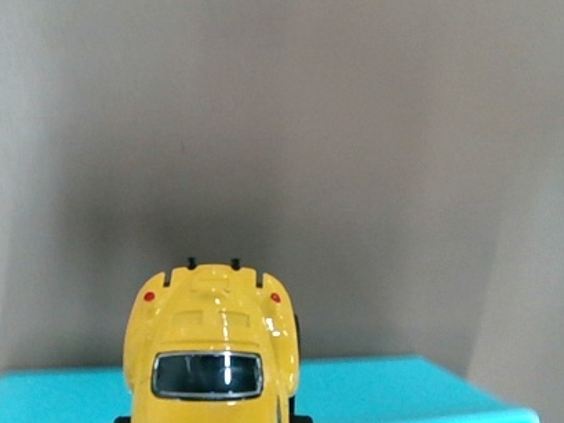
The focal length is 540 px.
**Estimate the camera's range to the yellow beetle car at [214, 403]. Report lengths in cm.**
I'd say 11.8 cm.

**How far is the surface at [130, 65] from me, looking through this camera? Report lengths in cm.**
I'd say 29.3 cm.

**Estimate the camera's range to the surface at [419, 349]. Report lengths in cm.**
Depth: 40.3 cm.

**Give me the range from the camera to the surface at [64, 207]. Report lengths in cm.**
It's about 29.2 cm away.

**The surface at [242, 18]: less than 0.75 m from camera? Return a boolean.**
True

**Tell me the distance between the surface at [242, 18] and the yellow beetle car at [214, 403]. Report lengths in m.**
Estimated: 0.248 m.

